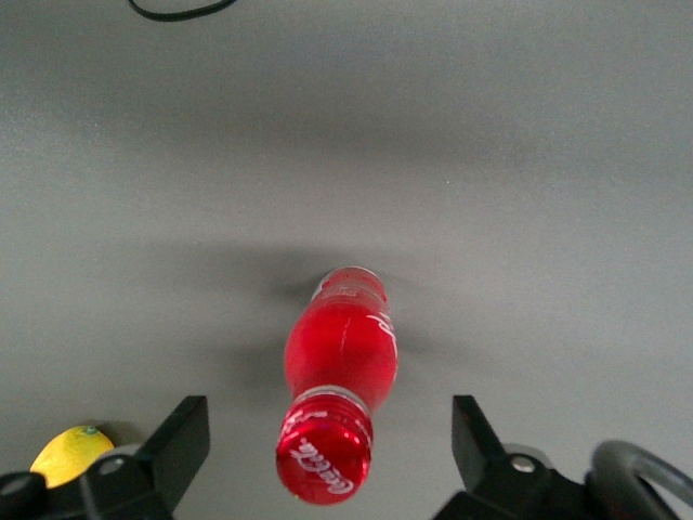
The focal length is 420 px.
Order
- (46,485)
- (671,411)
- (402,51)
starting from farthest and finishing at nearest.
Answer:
1. (671,411)
2. (402,51)
3. (46,485)

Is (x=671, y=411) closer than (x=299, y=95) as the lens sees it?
No

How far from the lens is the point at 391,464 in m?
0.31

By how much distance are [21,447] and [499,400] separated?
36.0 cm

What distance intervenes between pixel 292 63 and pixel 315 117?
1.50 inches

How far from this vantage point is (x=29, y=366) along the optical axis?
305mm

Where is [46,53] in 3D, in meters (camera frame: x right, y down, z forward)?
(-0.205, -0.139, 0.277)

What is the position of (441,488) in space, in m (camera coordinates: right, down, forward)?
(0.067, 0.170, 0.310)

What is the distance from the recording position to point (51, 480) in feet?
0.88

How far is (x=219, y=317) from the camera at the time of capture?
11.70 inches

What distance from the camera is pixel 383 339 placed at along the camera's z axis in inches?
6.54

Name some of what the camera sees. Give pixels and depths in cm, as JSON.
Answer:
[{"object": "coke bottle", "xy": [338, 374], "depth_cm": 14.2}, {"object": "yellow lemon", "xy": [68, 453], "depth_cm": 27.5}, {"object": "grey table", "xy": [487, 163], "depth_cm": 27.9}]

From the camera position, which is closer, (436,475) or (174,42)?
(174,42)

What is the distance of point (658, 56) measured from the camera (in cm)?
26.8

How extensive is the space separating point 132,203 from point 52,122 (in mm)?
76

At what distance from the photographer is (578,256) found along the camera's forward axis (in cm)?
28.5

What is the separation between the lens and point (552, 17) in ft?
0.88

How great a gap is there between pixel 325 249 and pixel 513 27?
0.19 metres
